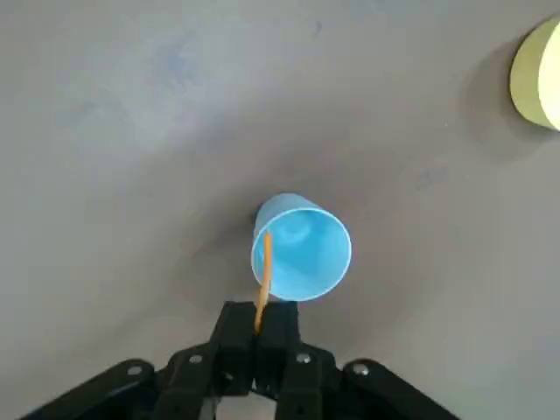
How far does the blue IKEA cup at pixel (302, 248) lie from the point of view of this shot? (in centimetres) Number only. 32.1
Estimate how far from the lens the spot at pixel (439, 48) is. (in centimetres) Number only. 30.9
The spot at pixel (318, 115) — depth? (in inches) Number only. 12.0
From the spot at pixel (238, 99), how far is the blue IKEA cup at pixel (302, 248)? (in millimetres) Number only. 146
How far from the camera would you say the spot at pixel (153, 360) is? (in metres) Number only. 0.344
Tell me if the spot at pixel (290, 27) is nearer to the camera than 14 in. yes
